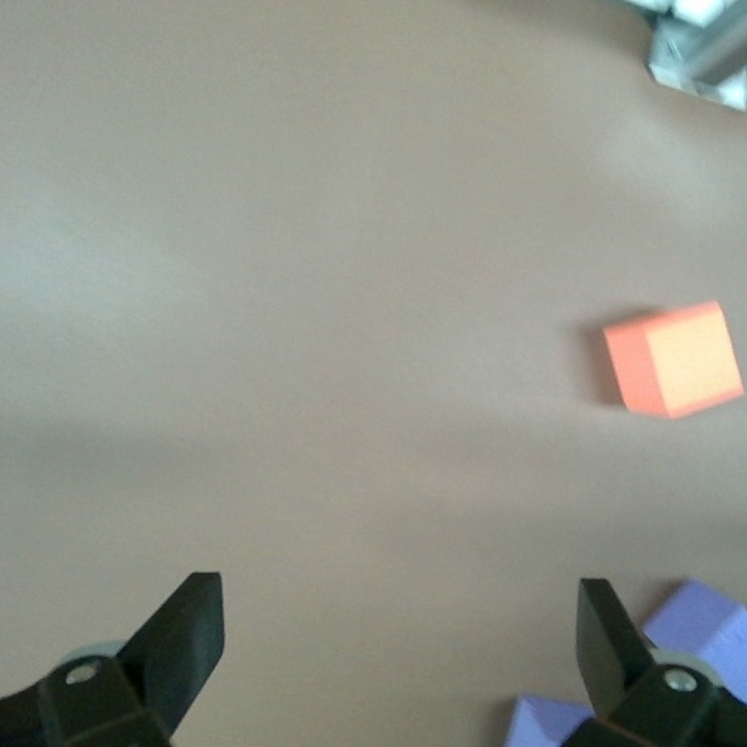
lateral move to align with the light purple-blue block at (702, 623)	8.0 in to the right
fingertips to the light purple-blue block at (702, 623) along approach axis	10.4 in
